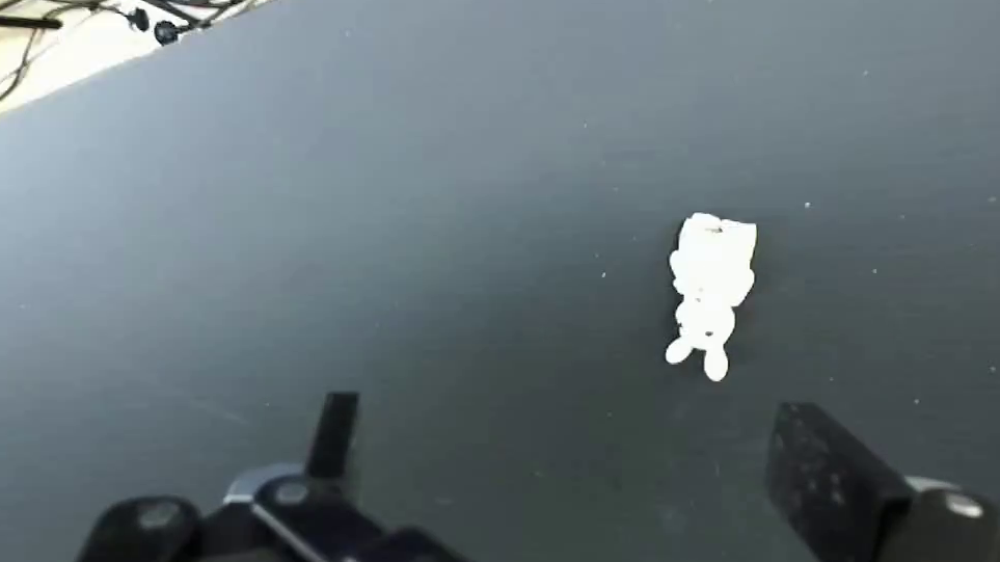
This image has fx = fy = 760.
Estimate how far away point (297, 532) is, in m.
0.106
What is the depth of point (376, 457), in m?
0.526
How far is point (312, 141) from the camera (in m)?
0.453
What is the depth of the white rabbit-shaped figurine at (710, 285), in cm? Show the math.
Physical span ~ 9.7 cm
Endpoints: (706, 374), (714, 216)
Apparent span = sqrt((714 - 706)**2 + (374 - 216)**2) = 158 px
Distance from the camera = focal length * physical span / apparent span = 760 * 9.7 / 158 = 46.7 cm
